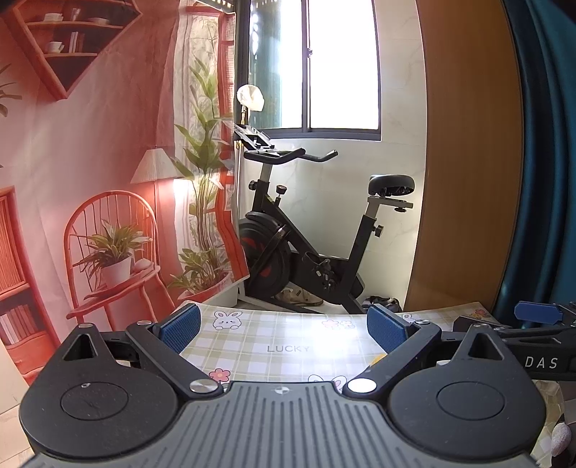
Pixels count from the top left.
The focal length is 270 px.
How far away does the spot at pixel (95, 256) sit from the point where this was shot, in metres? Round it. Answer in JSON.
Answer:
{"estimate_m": 0.73}
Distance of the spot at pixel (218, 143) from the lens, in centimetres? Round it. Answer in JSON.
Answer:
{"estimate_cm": 117}
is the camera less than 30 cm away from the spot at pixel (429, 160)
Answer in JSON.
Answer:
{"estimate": false}
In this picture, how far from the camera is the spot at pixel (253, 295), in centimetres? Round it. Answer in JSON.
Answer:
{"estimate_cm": 154}
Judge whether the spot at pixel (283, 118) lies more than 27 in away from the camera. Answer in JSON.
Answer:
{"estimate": true}
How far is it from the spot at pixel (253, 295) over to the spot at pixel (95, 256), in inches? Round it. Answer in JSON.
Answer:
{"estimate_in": 38}
